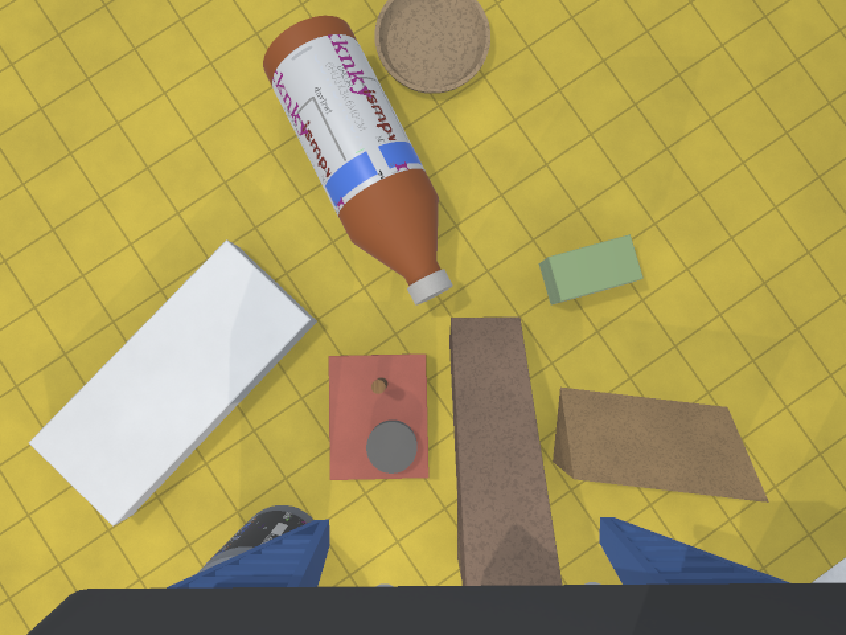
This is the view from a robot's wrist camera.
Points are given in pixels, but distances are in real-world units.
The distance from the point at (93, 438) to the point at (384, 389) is 8 in.
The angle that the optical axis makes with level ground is 86°.
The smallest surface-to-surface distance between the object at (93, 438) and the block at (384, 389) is 1 in.
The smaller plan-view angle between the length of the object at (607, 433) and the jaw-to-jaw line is 7°.
